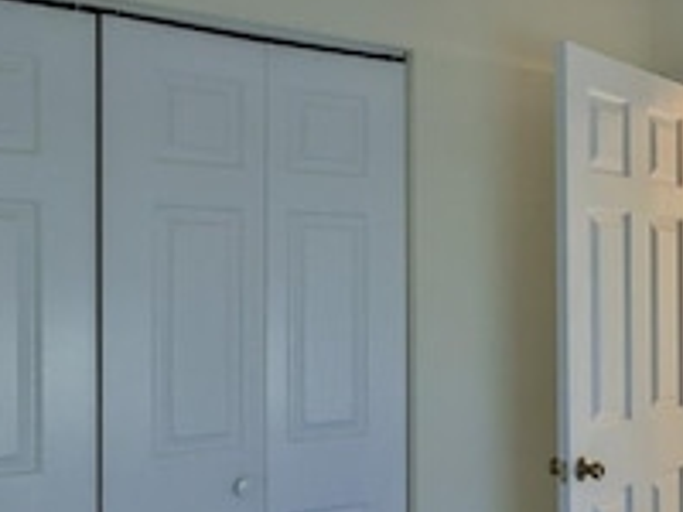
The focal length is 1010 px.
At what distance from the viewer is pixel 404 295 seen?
109 inches

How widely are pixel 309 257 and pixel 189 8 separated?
25.1 inches

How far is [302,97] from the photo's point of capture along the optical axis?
2.68 meters

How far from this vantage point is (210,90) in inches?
102

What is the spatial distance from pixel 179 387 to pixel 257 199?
48 cm

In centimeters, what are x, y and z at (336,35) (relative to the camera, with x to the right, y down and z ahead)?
(1, -55, 269)

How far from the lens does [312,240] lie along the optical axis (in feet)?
8.78

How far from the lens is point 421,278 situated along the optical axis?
109 inches

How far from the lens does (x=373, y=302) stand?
8.96ft

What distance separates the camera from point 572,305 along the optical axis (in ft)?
8.30

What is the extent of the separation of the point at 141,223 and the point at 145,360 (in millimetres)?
309

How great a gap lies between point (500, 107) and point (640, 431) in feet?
3.31

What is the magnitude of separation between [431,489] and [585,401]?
0.50 metres

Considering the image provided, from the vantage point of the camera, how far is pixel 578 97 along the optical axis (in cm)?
258

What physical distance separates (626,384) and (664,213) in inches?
21.3

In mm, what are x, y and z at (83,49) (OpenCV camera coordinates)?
(-521, -446, 2485)

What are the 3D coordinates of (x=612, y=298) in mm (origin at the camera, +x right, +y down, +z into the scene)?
(738, 115, 2692)

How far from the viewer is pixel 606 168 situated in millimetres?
2683
